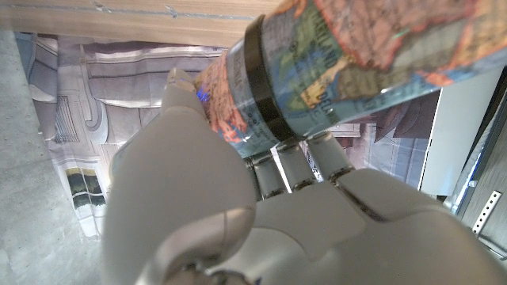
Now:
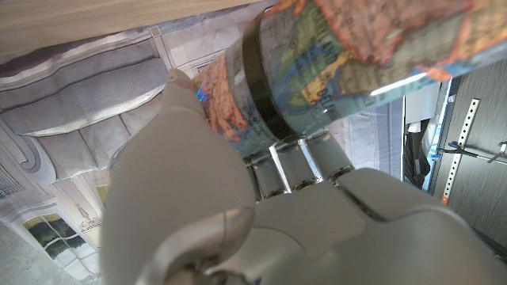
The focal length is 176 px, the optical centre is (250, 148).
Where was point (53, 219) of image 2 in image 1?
[89, 174]
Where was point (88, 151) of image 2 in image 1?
[139, 127]
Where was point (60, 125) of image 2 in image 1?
[126, 100]
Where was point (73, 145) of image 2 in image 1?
[129, 118]
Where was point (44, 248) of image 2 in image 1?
[72, 196]
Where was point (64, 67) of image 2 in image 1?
[148, 59]
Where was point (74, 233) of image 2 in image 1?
[100, 192]
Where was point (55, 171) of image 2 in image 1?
[108, 135]
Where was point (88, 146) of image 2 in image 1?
[141, 124]
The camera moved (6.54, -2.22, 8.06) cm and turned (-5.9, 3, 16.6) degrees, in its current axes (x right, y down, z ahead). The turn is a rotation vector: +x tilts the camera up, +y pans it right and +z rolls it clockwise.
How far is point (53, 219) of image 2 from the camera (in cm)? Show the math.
Same point in image 1: (89, 174)
Lens distortion: small, but non-square pixels can throw off triangulation
Depth by eye ≈ 73.5 cm
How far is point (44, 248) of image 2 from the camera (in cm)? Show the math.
Same point in image 1: (72, 196)
Lens distortion: small, but non-square pixels can throw off triangulation
Depth by eye ≈ 75.6 cm
